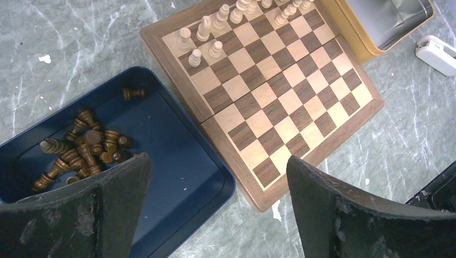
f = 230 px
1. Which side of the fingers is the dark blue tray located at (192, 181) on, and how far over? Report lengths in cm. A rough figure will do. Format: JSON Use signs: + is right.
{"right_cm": -4}
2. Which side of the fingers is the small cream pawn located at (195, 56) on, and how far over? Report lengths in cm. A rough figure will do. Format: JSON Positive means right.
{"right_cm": -4}
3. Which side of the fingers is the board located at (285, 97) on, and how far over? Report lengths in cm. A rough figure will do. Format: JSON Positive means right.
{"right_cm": 9}
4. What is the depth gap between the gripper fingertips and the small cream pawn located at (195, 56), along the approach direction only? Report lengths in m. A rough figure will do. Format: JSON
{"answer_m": 0.17}
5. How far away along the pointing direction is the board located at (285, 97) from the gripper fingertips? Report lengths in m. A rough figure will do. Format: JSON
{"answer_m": 0.17}
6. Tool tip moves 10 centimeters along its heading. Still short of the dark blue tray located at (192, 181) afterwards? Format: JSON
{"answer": false}
